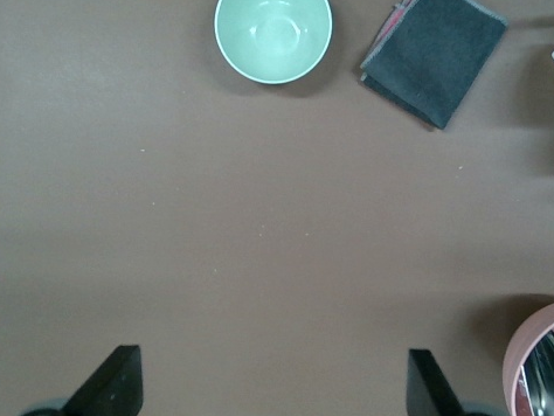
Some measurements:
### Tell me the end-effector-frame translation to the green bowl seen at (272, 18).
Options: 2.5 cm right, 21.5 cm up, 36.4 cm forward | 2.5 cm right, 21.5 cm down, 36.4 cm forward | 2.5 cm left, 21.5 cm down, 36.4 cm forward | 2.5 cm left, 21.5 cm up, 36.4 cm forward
2.5 cm left, 21.5 cm up, 36.4 cm forward

